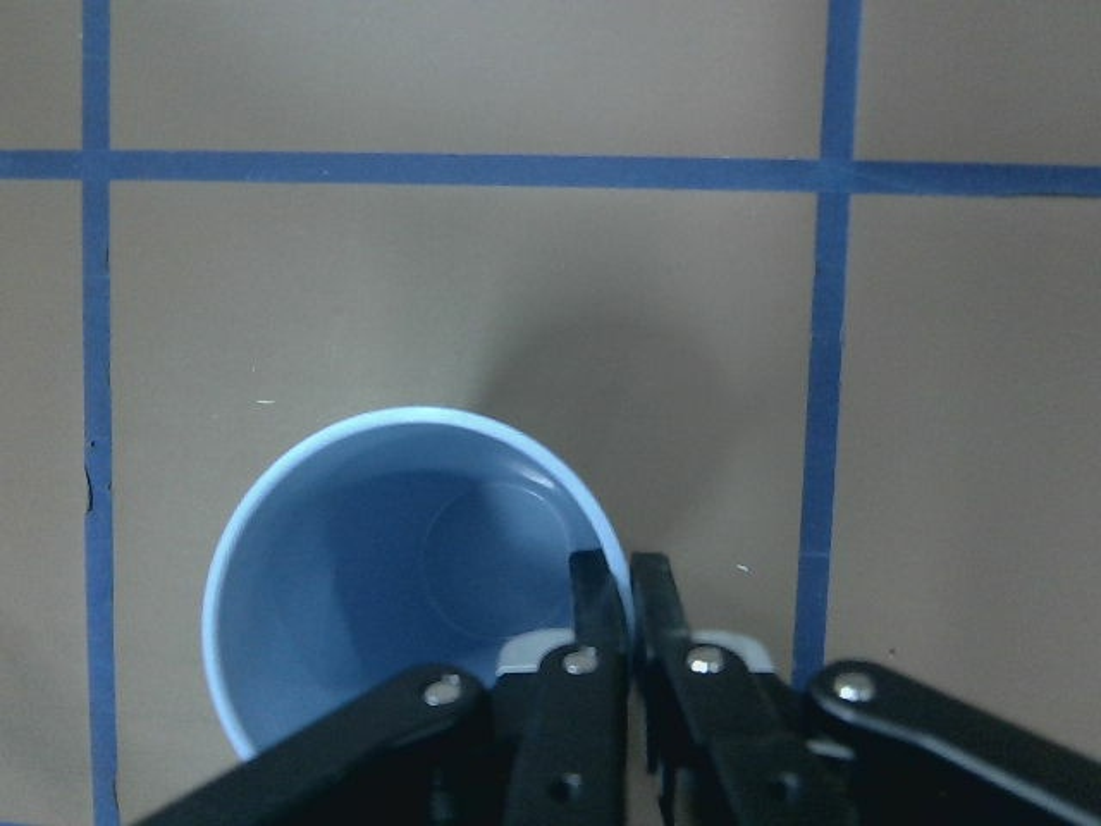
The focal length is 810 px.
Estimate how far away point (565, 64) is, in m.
0.25
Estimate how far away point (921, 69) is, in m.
0.24
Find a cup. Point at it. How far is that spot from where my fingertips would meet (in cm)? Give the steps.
Where the fingertips would meet: at (622, 605), depth ≈ 15.9 cm
Cup: at (410, 537), depth ≈ 22.7 cm
Forward = object depth - fingertip depth = 22.7 - 15.9 = 6.8 cm
Right of the fingertips ≈ -5.5 cm
Down from the fingertips ≈ -0.3 cm
Distance = sqrt(forward^2 + right^2 + down^2) = sqrt(6.8^2 + (-5.5)^2 + (-0.3)^2) = 8.8 cm
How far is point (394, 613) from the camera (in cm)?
21.8
